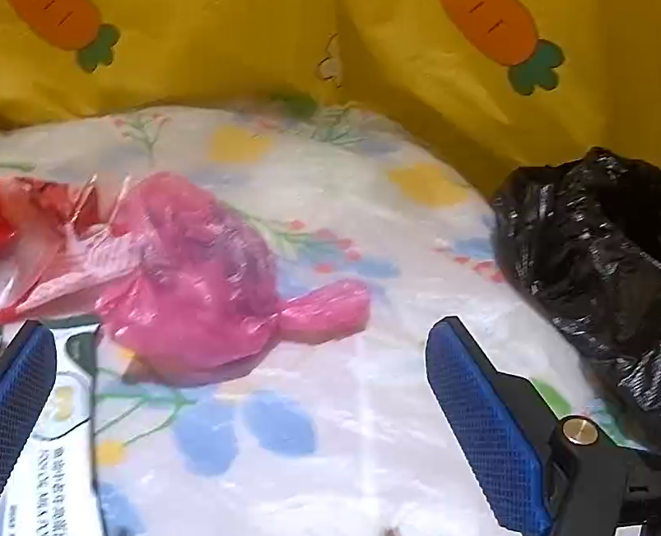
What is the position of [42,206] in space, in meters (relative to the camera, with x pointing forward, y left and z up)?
(0.256, 0.163, 0.032)

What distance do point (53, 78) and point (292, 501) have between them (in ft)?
1.746

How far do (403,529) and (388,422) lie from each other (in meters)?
0.059

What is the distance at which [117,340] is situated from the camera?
0.701ft

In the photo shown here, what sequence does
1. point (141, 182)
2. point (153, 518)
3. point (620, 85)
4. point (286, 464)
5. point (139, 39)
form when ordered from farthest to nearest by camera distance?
point (139, 39), point (620, 85), point (141, 182), point (286, 464), point (153, 518)

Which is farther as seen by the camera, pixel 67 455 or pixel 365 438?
pixel 365 438

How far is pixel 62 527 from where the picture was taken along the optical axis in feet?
0.478

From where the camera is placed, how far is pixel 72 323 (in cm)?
25.1

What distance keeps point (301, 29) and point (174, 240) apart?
357mm

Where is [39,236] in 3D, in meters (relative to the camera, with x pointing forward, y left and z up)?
(0.263, 0.169, 0.015)

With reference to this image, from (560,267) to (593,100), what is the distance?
0.241m

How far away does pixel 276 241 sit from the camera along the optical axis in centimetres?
36.5

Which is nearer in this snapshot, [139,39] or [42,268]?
[42,268]

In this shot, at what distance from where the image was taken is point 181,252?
234 mm

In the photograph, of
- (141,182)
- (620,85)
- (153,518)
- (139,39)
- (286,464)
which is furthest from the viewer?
(139,39)

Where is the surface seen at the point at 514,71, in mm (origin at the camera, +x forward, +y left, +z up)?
(470, -194, 190)

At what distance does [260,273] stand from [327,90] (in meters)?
0.372

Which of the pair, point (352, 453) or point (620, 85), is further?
point (620, 85)

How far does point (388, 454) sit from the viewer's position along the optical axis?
0.216m

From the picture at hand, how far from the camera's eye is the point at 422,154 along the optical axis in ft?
1.677

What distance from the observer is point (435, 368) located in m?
0.116

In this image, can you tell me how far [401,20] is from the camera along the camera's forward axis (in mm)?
503

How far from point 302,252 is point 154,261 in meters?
0.149
